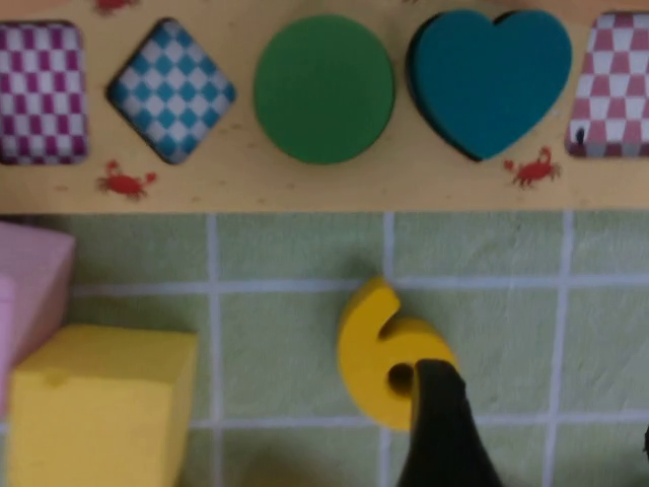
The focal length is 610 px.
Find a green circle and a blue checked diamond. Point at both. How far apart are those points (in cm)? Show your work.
Green circle: at (322, 89), depth ~ 15.0 cm
Blue checked diamond: at (170, 91), depth ~ 16.2 cm
Gap in the image plane ~ 4.0 cm
Depth gap = 16.2 - 15.0 = 1.2 cm
Straight-line distance = sqrt(gap in the image plane**2 + depth gap**2) = sqrt(4.0**2 + 1.2**2) = 4.2 cm
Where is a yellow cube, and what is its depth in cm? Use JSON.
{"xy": [96, 406], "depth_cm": 13.8}
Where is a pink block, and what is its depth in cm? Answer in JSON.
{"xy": [30, 294], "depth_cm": 14.1}
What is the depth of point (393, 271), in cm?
17.4
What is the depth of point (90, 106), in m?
0.158
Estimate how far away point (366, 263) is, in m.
0.173
